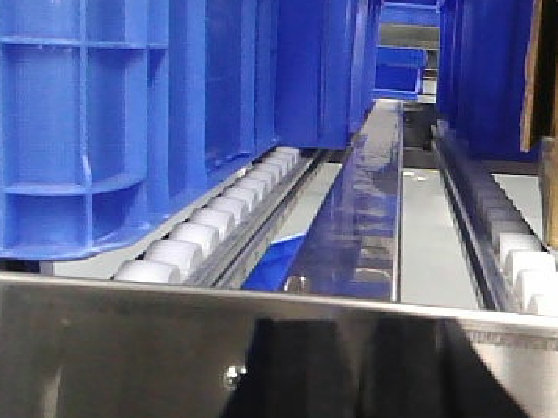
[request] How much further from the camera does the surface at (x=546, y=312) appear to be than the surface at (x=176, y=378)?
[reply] About 85 millimeters.
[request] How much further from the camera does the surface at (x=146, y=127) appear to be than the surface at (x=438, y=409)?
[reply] About 239 millimeters.
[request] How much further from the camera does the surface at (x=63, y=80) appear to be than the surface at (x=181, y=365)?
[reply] About 74 millimeters.
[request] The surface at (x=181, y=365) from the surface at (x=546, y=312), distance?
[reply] About 158 millimeters.
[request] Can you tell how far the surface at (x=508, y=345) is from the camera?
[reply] About 207 millimeters.
